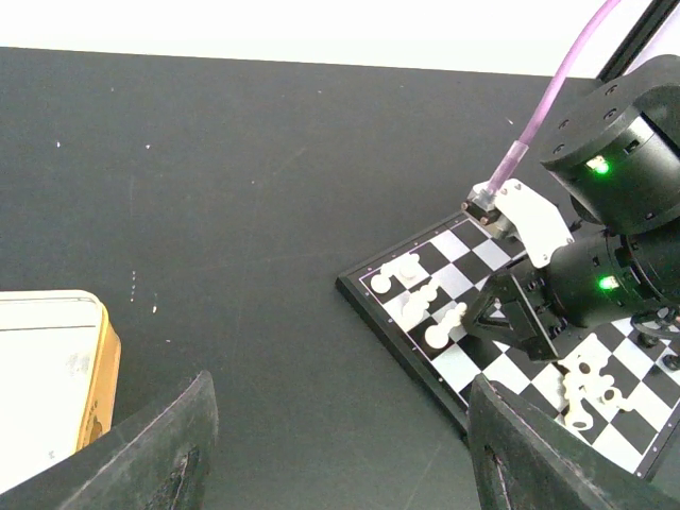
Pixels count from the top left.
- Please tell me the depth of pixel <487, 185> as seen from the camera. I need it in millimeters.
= 302
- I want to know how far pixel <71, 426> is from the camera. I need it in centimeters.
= 27.4
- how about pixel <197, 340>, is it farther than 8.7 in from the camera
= yep
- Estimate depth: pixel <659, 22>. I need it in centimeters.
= 75.3
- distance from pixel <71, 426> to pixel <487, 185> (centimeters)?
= 33.1
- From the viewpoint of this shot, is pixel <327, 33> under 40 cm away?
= nope
